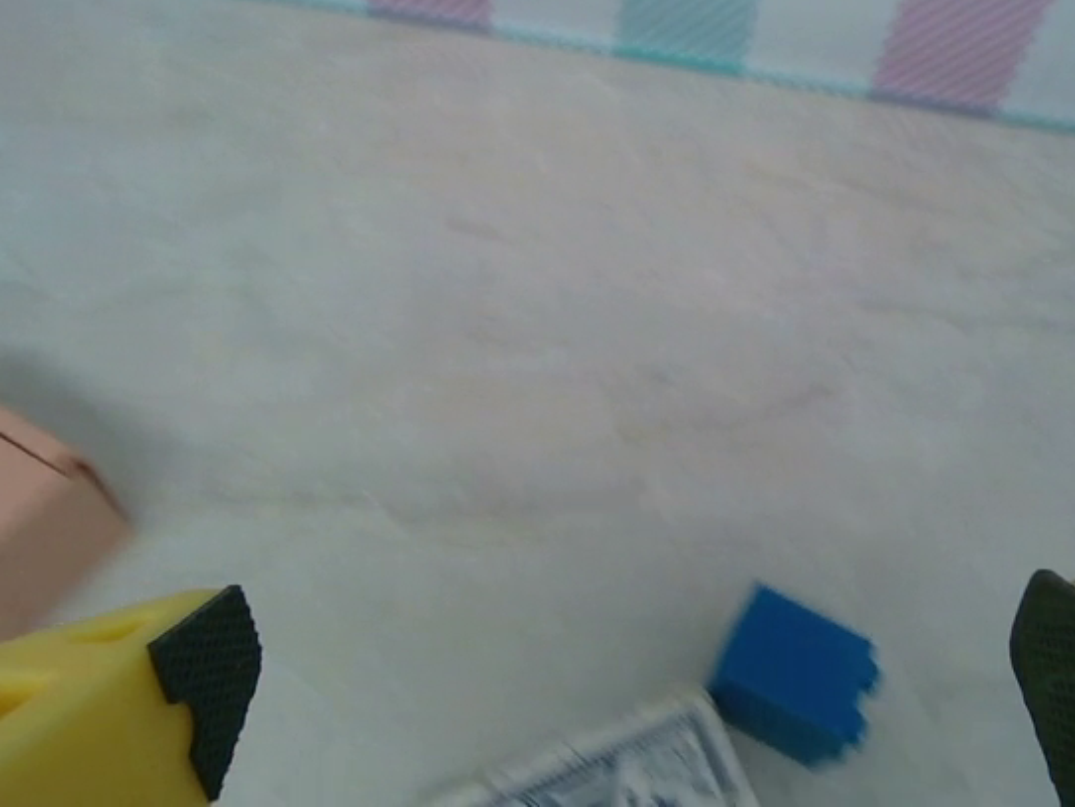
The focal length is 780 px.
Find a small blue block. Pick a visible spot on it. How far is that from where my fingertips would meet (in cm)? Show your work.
Where the fingertips would meet: at (638, 627), depth ≈ 9.3 cm
Small blue block: at (794, 667), depth ≈ 21.9 cm
Forward = object depth - fingertip depth = 21.9 - 9.3 = 12.6 cm
Right of the fingertips ≈ 4.6 cm
Down from the fingertips ≈ 5.9 cm
Straight-line distance = √(forward² + right² + down²) = √(12.6² + 4.6² + 5.9²) = 14.7 cm
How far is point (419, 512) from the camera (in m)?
0.274
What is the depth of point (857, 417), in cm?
32.3
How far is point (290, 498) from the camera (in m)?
0.272
